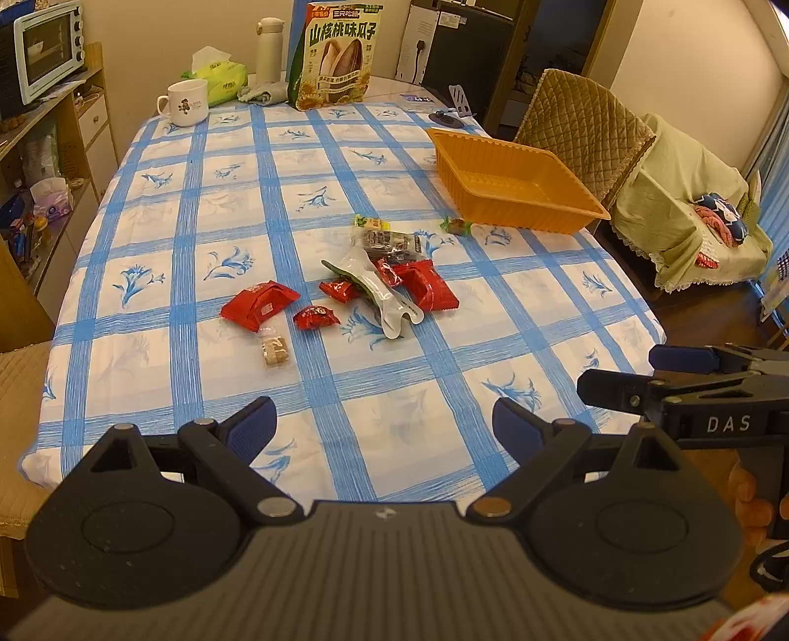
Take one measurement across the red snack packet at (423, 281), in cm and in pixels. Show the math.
Real size: about 6.2 cm
Endpoints: (410, 262), (442, 309)
Size in pixels = sqrt((442 - 410)^2 + (309 - 262)^2) = 57 px
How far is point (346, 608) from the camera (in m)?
0.038
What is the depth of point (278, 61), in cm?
76.0
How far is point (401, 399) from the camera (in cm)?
31.7
